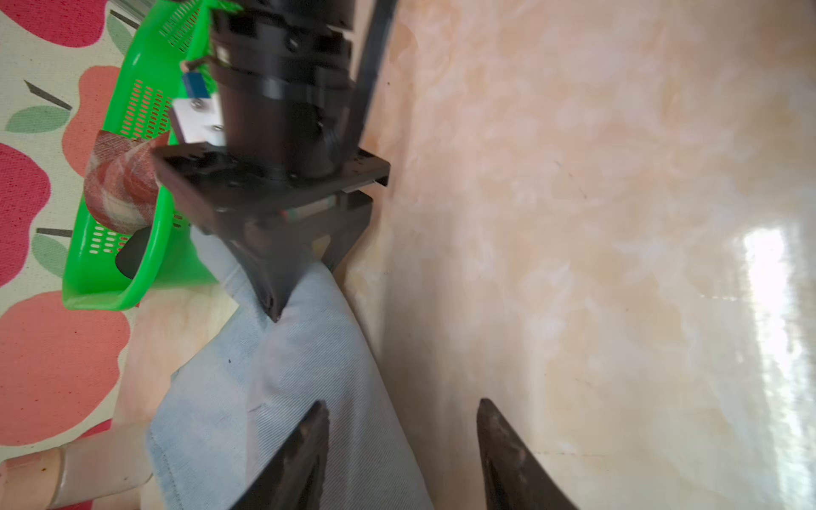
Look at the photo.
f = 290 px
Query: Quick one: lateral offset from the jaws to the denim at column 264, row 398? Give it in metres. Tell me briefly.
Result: Close to 0.067m left.
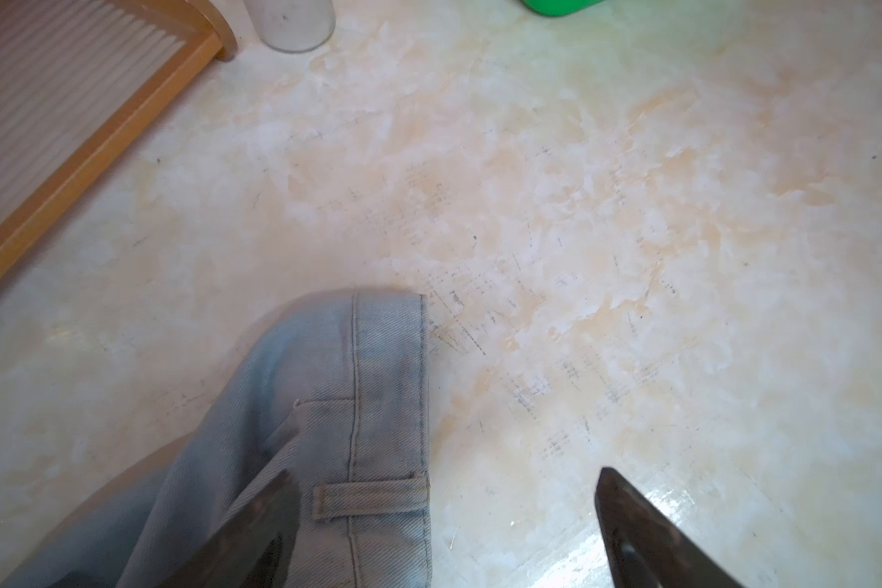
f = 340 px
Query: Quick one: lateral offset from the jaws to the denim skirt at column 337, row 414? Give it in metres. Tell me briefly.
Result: Close to 0.056m left.
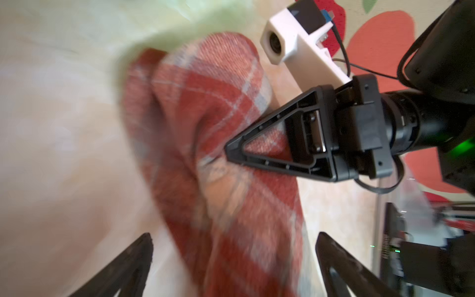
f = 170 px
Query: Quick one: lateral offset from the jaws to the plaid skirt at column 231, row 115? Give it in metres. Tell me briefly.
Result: Close to 0.003m left.
